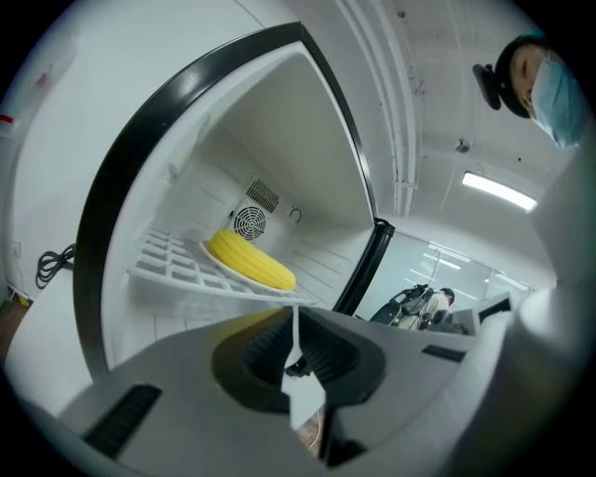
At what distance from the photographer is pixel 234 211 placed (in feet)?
0.95

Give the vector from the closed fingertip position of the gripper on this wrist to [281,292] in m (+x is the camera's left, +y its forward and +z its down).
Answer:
(0.031, 0.092, 0.027)

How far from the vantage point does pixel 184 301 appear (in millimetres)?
254

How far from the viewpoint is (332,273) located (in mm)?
349

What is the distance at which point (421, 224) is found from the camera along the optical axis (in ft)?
7.41

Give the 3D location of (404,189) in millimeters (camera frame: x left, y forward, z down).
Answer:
(-1812, 1962, -828)

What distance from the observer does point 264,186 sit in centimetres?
31.8

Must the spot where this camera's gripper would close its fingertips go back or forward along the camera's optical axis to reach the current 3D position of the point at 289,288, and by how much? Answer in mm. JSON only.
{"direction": "forward", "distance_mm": 111}

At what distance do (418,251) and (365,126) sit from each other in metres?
2.38

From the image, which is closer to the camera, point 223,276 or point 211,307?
point 223,276

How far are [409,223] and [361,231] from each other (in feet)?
9.72

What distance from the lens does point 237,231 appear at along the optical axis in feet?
1.01

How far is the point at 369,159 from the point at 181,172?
2.14m

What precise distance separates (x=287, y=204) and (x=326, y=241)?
0.501 feet

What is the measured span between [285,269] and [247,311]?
0.28 meters

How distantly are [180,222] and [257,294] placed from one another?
201 millimetres

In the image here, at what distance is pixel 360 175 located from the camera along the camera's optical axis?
0.20m

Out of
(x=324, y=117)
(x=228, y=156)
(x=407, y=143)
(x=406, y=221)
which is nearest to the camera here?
(x=324, y=117)

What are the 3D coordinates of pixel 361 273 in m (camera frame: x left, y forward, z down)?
(-0.162, 0.328, 0.088)

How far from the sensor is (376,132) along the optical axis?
155.8cm

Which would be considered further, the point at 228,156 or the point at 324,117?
the point at 228,156

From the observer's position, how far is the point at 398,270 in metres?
2.32

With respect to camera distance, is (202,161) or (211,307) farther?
(211,307)

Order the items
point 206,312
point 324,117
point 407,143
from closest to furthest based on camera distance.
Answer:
1. point 324,117
2. point 206,312
3. point 407,143

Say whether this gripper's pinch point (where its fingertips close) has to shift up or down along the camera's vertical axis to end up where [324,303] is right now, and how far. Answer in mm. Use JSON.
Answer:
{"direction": "down", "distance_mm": 109}

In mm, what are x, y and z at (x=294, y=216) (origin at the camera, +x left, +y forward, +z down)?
(8, 420, -66)

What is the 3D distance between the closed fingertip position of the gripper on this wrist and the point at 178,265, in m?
0.14
